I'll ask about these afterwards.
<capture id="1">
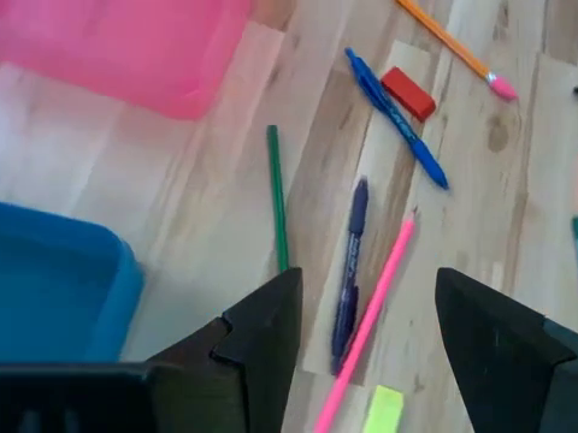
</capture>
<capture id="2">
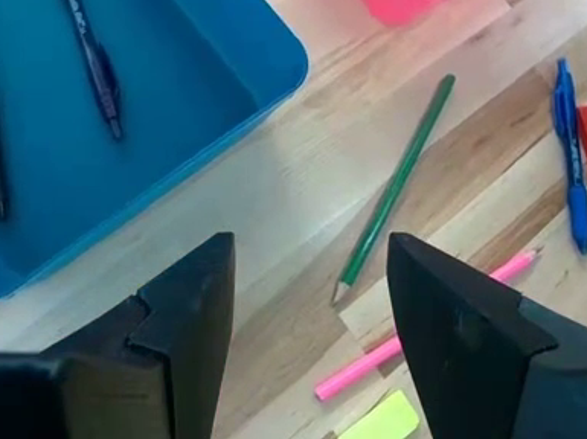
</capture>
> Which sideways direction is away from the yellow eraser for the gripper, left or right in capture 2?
left
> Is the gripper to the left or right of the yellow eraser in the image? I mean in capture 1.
left
